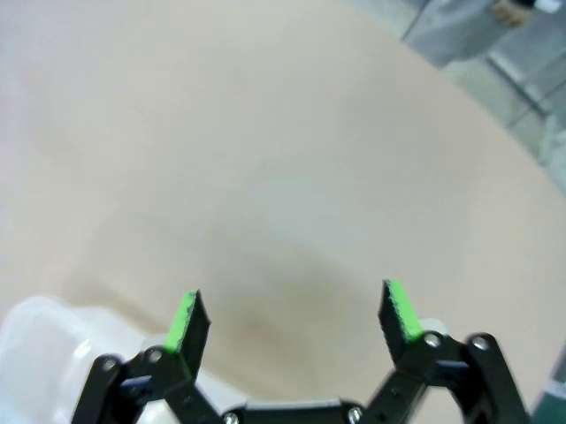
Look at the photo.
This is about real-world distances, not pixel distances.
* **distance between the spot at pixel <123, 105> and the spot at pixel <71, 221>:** 4.7 in
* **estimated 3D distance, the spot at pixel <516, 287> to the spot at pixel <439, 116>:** 8.3 in
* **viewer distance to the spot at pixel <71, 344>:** 9.6 in
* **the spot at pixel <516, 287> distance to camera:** 11.5 in
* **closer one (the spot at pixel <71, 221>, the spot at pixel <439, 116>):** the spot at pixel <71, 221>
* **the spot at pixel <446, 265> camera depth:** 11.2 in
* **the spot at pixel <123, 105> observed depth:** 10.5 in
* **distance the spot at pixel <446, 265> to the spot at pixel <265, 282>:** 6.9 in
